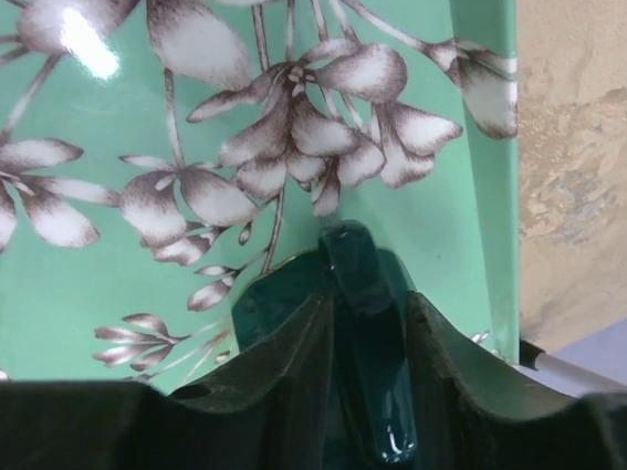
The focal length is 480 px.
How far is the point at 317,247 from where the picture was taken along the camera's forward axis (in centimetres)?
19.2

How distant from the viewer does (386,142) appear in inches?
6.41

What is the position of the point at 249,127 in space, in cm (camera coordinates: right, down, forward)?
(-1.8, -3.2, 14.5)

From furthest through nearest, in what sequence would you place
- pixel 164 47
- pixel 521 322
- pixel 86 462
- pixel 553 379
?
1. pixel 553 379
2. pixel 521 322
3. pixel 164 47
4. pixel 86 462

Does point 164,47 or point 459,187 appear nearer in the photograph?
point 164,47

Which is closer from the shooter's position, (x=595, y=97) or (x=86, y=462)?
(x=86, y=462)

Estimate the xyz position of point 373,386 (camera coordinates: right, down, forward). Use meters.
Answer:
(0.020, 0.049, 0.154)

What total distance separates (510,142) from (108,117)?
122 mm

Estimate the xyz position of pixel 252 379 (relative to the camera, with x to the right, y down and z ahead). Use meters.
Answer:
(-0.010, 0.024, 0.080)

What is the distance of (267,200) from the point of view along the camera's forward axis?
169mm

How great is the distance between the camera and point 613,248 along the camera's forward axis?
11.29 inches

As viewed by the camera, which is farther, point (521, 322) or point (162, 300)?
point (521, 322)

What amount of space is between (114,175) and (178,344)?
3.98 inches

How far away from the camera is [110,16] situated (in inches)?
4.47

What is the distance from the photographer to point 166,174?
0.493ft

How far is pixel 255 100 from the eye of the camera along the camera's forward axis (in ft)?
0.455

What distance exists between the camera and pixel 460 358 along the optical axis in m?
0.086

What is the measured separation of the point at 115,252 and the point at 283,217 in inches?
2.25

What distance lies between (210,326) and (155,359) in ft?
0.105

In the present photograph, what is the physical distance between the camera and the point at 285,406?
2.75 inches

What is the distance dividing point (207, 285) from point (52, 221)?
0.199 feet

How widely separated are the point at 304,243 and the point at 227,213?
0.119 feet

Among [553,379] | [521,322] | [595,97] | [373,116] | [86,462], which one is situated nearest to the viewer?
[86,462]
